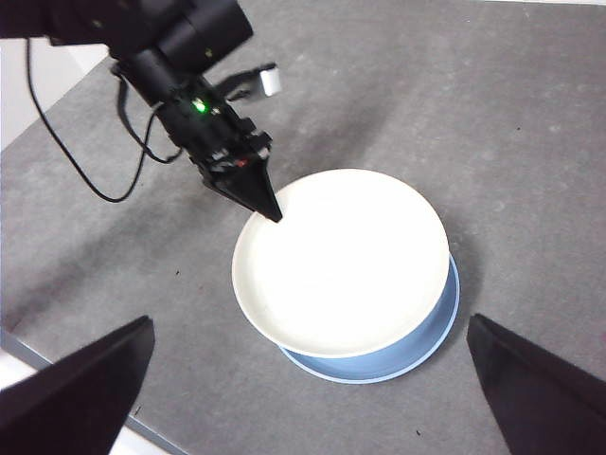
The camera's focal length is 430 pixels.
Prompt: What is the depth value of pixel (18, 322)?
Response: Pixel (18, 322) sits about 52.8 centimeters away.

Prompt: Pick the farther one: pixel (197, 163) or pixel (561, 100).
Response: Pixel (561, 100), it's more distant.

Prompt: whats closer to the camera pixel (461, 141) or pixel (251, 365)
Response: Pixel (251, 365), I think.

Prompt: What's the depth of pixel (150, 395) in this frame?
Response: Roughly 44.1 centimeters.

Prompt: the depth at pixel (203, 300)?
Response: It's roughly 49.0 centimeters from the lens.

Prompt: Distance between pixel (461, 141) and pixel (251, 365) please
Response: Around 36.9 centimeters, point to point.

